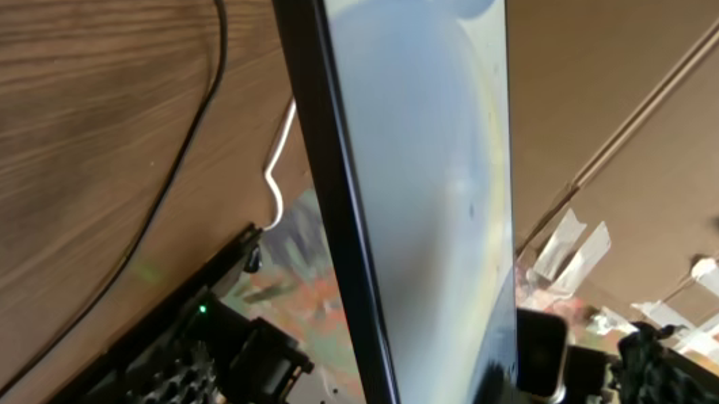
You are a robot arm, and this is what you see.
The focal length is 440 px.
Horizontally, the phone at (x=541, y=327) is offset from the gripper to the right.
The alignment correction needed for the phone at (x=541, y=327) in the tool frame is 2.9 inches right and 3.5 inches down.
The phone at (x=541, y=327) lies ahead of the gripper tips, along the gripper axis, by 4.3 inches.
